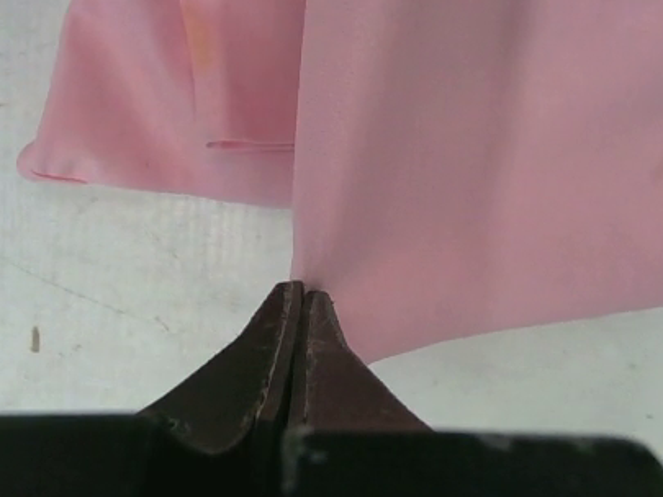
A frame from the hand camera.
Question: What distance separates the pink t-shirt @ <524, 76> from the point at <113, 293>?
1) 0.319 m
2) 0.177 m
Answer: 2)

Question: In this photo, does the pink t-shirt @ <524, 76> lie less than 0.1 m from the point the shot was taken from?
1) No
2) Yes
Answer: 1)

Question: Now find how far the point at <207, 76> is from the point at <203, 232>.
1) 0.066 m
2) 0.033 m
Answer: 1)

Question: Determine the distance from the point at <441, 461> to the point at <578, 167>.
1) 0.450 m
2) 0.224 m
3) 0.317 m
4) 0.637 m
Answer: 2)

